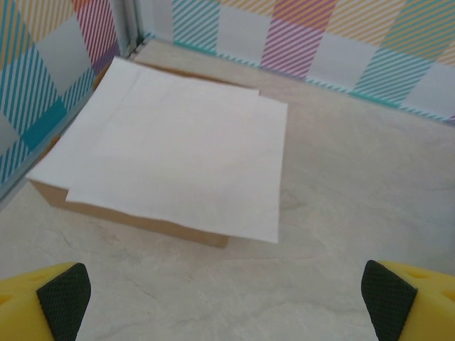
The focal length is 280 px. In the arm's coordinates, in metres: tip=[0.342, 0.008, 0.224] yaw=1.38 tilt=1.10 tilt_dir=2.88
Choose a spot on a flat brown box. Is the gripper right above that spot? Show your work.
Flat brown box: at (142, 217)
Spot straight below the gripper: (194, 340)
Gap right in the picture ≈ -0.056 m
Gap up in the picture ≈ 0.090 m
Picture right, in the arm's axes = (cos(yaw), sin(yaw)) = (cos(1.38), sin(1.38)) = (0.190, 0.982)
Picture up, in the arm's axes = (-sin(yaw), cos(yaw)) = (-0.982, 0.190)
Move = gap right · picture right + gap up · picture up = -0.056 · (0.190, 0.982) + 0.090 · (-0.982, 0.190) = (-0.099, -0.038) m
Goal = tip + move = (0.342, 0.008) + (-0.099, -0.038) = (0.243, -0.030) m
Distance to move = √((-0.099)² + (-0.038)²) = 0.106 m
Lined up (within 0.02 m)? 0.106 ≥ 0.02, so no
